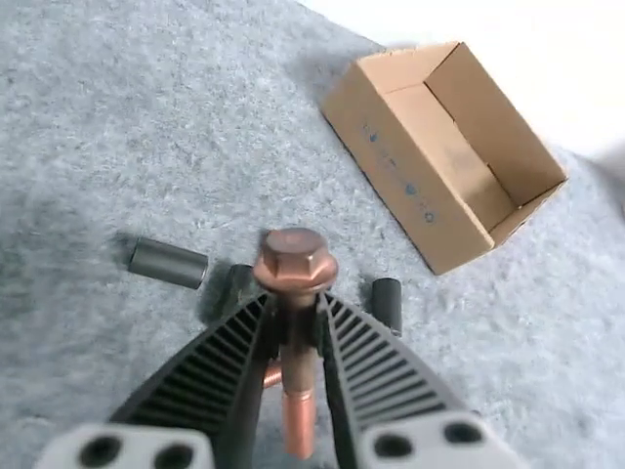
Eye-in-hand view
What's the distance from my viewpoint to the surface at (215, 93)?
I'd say 291 mm.
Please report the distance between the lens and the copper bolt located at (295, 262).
110 mm or so.
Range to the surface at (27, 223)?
200 mm, roughly.
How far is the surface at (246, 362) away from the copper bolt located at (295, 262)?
About 27 mm.
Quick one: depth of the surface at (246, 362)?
That's 98 mm.
